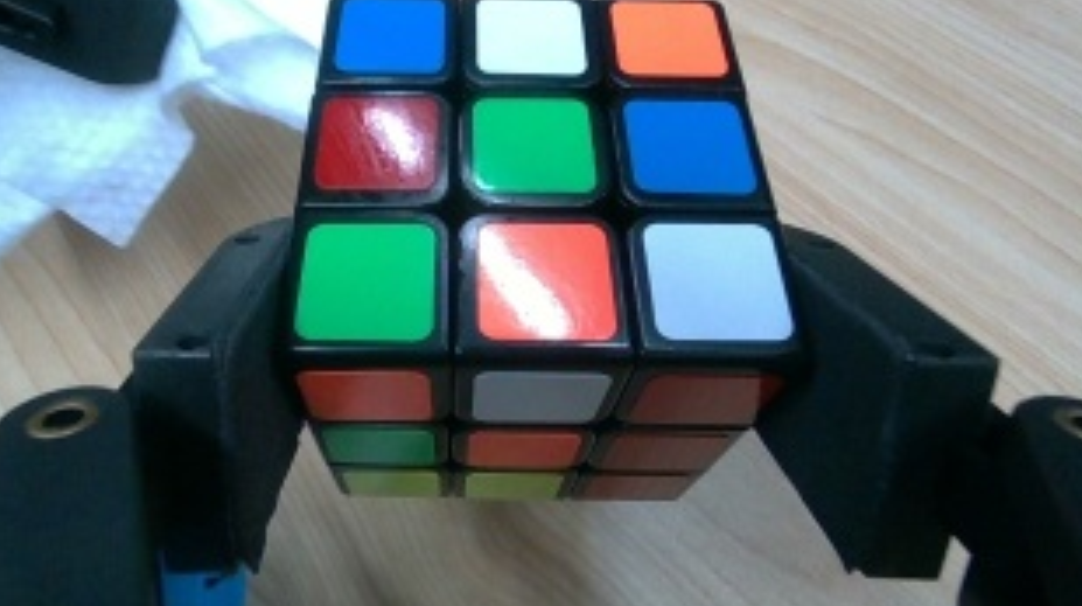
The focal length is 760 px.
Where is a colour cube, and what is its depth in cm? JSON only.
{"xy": [544, 327], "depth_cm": 7.2}
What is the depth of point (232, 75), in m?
0.14
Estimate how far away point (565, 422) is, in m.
0.08
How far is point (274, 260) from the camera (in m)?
0.08
